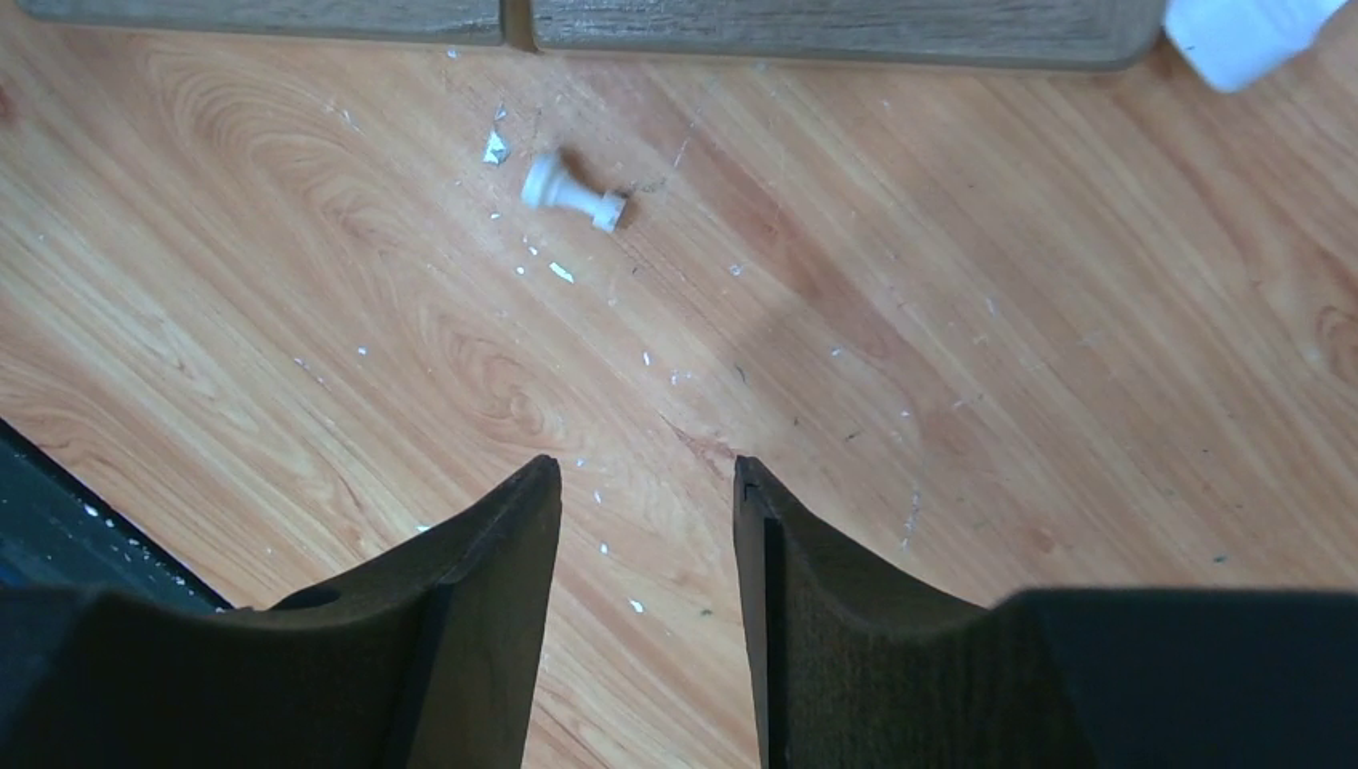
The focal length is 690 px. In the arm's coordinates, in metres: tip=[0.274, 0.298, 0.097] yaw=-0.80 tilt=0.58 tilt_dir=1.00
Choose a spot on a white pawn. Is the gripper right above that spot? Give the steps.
White pawn: pixel (553, 188)
Where the gripper would land: (690, 371)
Offset right in the image ≈ -0.042 m
Offset up in the image ≈ 0.056 m
Image right, in the arm's axes = (cos(yaw), sin(yaw)) = (cos(-0.80), sin(-0.80)) = (0.697, -0.717)
Image up, in the arm's axes = (-sin(yaw), cos(yaw)) = (0.717, 0.697)
Move = offset right × image right + offset up × image up = -0.042 × (0.697, -0.717) + 0.056 × (0.717, 0.697) = (0.011, 0.069) m
Goal = tip + move = (0.274, 0.298) + (0.011, 0.069) = (0.285, 0.367) m
Length of the move = √(0.011² + 0.069²) = 0.070 m
Lined up (within 0.02 m)? 0.070 ≥ 0.02, so no
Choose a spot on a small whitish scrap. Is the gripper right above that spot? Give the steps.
Small whitish scrap: pixel (497, 151)
Where the gripper would land: (690, 371)
Offset right in the image ≈ -0.059 m
Offset up in the image ≈ 0.067 m
Image right, in the arm's axes = (cos(yaw), sin(yaw)) = (cos(-0.80), sin(-0.80)) = (0.697, -0.717)
Image up, in the arm's axes = (-sin(yaw), cos(yaw)) = (0.717, 0.697)
Move = offset right × image right + offset up × image up = -0.059 × (0.697, -0.717) + 0.067 × (0.717, 0.697) = (0.007, 0.089) m
Goal = tip + move = (0.274, 0.298) + (0.007, 0.089) = (0.281, 0.387) m
Length of the move = √(0.007² + 0.089²) = 0.089 m
Lined up (within 0.02 m)? 0.089 ≥ 0.02, so no
